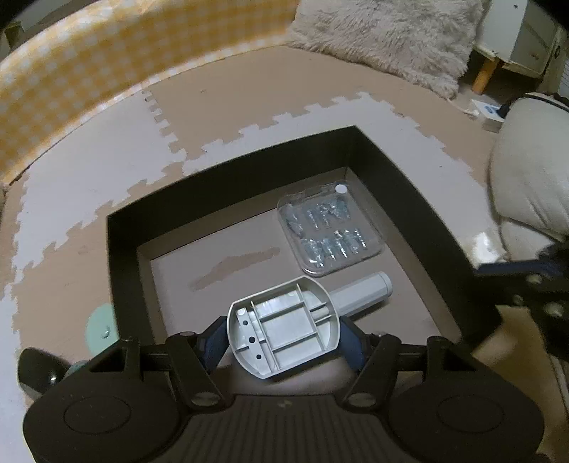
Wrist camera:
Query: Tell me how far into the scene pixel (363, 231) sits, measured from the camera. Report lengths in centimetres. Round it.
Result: about 21 centimetres
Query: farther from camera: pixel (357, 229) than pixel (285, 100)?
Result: nope
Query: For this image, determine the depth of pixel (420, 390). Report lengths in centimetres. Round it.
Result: about 6 centimetres
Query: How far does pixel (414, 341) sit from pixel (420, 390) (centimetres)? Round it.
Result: about 13 centimetres
